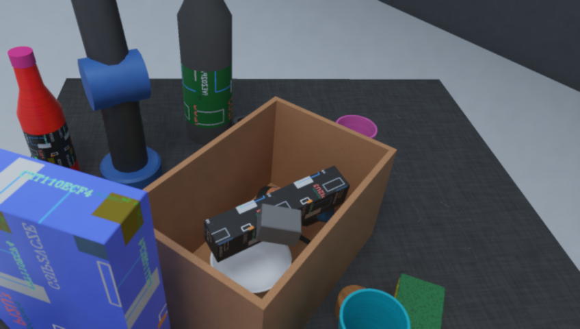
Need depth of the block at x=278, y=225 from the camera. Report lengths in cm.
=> around 52.1 cm
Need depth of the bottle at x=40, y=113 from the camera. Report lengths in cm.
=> around 64.5 cm
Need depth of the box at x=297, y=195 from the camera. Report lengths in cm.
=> around 58.8 cm
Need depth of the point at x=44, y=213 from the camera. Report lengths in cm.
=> around 32.2 cm
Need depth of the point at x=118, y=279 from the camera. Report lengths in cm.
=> around 33.9 cm
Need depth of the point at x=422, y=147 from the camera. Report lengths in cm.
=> around 90.6 cm
